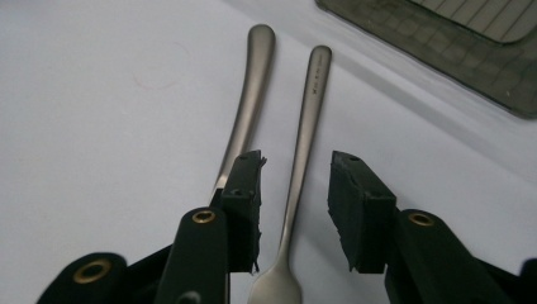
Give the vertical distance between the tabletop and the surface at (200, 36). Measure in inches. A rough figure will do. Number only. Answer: 0
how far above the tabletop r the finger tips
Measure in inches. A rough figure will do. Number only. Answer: 1
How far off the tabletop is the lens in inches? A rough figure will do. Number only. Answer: 5
